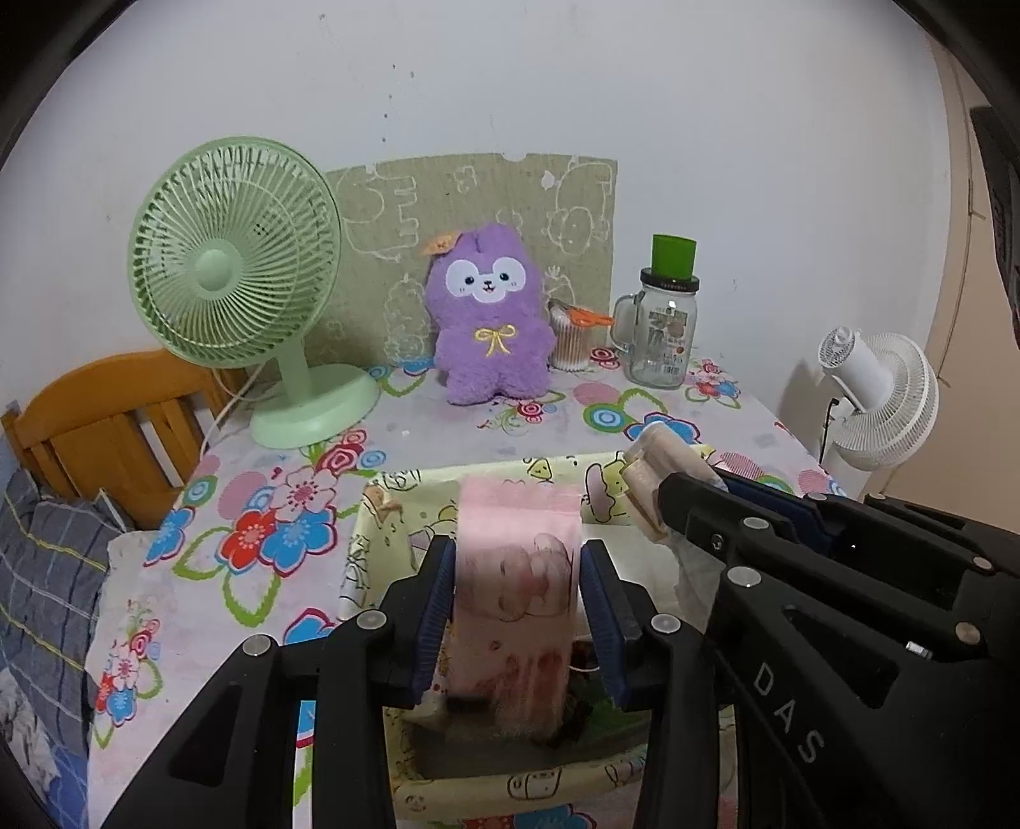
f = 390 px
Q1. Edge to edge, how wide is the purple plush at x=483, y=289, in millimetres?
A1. Roughly 119 millimetres.

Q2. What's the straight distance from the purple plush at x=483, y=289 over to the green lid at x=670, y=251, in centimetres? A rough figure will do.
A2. Roughly 21 centimetres.

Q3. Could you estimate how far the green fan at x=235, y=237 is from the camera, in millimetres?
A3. Roughly 215 millimetres.

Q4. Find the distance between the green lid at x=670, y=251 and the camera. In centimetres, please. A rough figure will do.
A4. Roughly 37 centimetres.

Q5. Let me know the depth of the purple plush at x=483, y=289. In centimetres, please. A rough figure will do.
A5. Roughly 40 centimetres.

